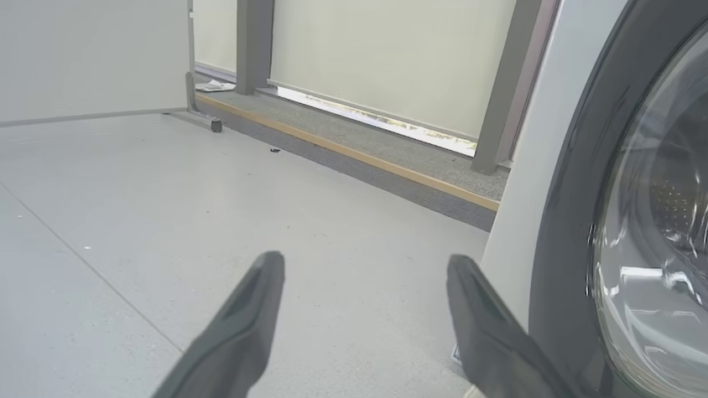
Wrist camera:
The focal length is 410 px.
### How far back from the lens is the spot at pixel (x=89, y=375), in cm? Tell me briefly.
The range from the camera to the spot at pixel (x=89, y=375) is 65.1 centimeters.

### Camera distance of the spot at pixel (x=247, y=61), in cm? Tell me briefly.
The estimated depth of the spot at pixel (x=247, y=61) from the camera is 199.1 centimeters.

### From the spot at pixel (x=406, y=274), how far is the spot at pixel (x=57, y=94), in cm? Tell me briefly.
Between the spot at pixel (x=406, y=274) and the spot at pixel (x=57, y=94), the distance is 143.0 centimeters.

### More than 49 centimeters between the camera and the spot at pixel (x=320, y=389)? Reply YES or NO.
YES

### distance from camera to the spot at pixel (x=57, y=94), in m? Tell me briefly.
Relative to the camera, the spot at pixel (x=57, y=94) sits at a depth of 1.537 meters.

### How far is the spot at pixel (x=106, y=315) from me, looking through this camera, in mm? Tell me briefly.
From the viewpoint of this photo, the spot at pixel (x=106, y=315) is 777 millimeters away.

